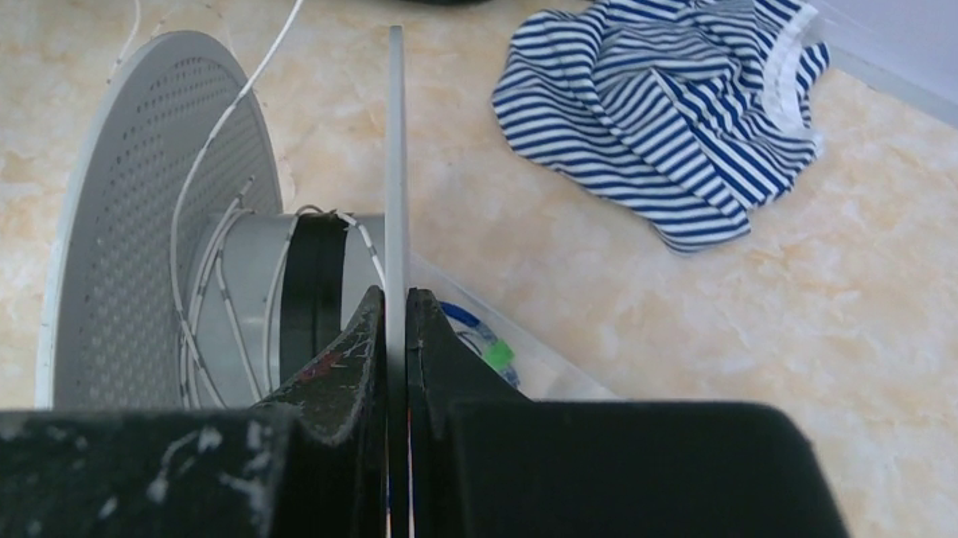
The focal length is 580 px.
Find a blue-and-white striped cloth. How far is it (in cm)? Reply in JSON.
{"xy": [653, 90], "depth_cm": 41.5}
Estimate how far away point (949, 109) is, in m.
0.45
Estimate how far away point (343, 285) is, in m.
0.17
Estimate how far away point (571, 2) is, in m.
0.50
